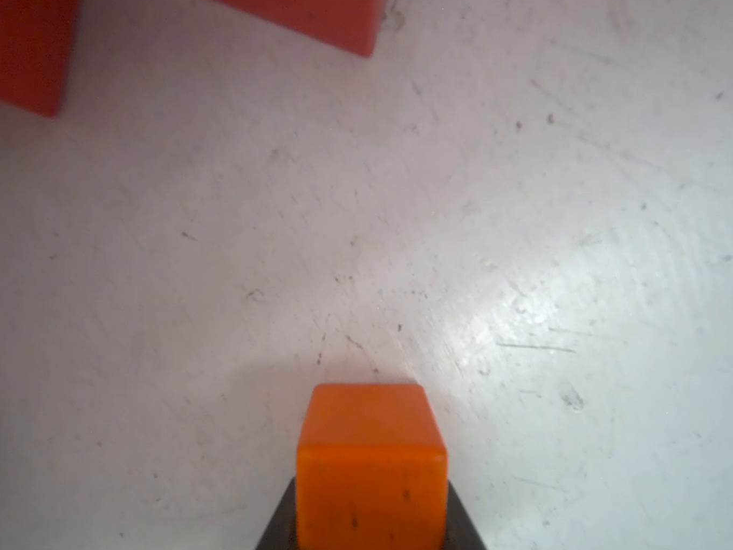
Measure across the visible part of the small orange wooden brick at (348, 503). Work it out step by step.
Actual size: about 2.9 cm
Endpoints: (296, 503), (446, 503)
Size in pixels = 446 - 296 = 150 px
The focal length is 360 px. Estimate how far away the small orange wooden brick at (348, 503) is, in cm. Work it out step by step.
Distance from the camera = focal length * actual size / size in pixels = 360 * 2.9 / 150 = 7.0 cm
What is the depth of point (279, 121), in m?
0.082
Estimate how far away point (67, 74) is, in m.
0.080
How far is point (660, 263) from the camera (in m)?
0.092
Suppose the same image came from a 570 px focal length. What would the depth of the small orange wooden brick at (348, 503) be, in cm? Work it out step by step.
Distance from the camera = focal length * actual size / size in pixels = 570 * 2.9 / 150 = 11.0 cm
